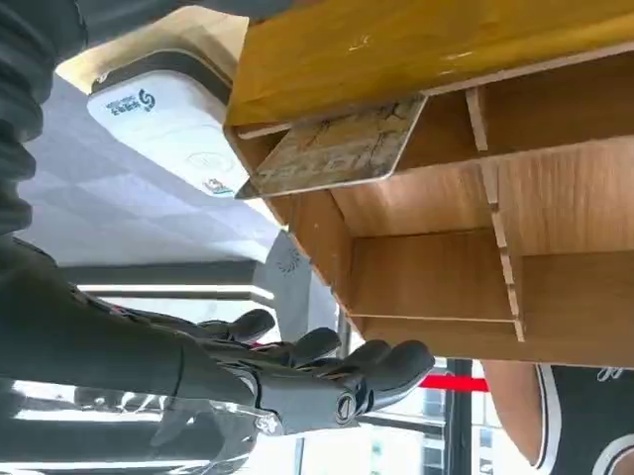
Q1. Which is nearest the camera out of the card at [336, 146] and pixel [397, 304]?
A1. That would be the card at [336, 146].

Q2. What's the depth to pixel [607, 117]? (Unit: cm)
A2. 13.7 centimetres.

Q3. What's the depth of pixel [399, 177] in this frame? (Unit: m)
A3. Somewhere near 0.236 metres.

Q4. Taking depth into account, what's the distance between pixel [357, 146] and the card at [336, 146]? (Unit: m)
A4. Somewhere around 0.009 metres.

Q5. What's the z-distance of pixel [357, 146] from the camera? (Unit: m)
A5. Close to 0.133 metres.

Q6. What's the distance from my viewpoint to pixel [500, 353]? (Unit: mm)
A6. Roughly 237 millimetres from the viewpoint.

